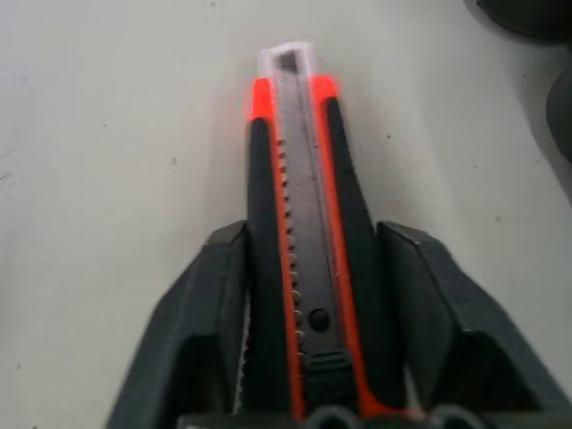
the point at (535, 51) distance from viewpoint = 127 mm.
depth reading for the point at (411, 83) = 122 mm.
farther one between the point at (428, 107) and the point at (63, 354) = The point at (428, 107).
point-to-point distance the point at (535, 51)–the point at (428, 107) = 50 mm.
